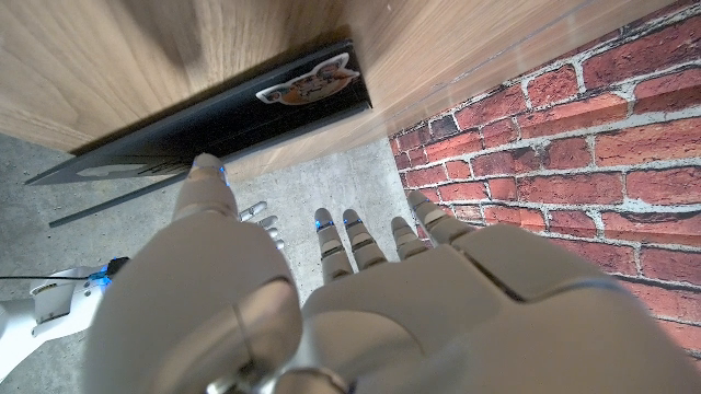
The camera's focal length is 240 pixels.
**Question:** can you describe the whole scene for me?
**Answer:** the view looks along a jointed robot hand, with its thumb and fingers stretched out over a grey floor. wood-grain surfaces and a dark, flat item run across the top, and a red brick pattern fills the right side. part of another white robotic piece with a black cable shows at the lower left.

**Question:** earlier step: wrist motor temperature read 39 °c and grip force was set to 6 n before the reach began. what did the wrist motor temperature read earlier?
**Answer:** 39 °c

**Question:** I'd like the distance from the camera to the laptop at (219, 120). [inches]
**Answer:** 8.1

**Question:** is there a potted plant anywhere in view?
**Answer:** no, there's no potted plant in view.

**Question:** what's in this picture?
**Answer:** a robot hand with pale grey fingers is reaching past a wooden surface with a dark flat object on it, next to a red brick-patterned wall.

